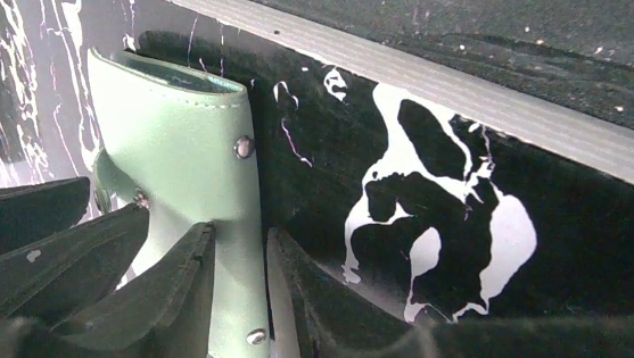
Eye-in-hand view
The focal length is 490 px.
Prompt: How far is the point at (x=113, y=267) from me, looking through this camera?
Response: It's 151 millimeters away.

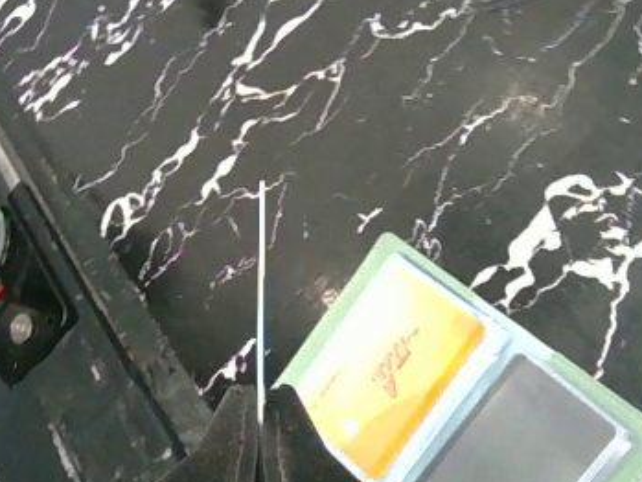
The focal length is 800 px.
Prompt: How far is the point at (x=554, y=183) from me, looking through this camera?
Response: It's 364 millimeters away.

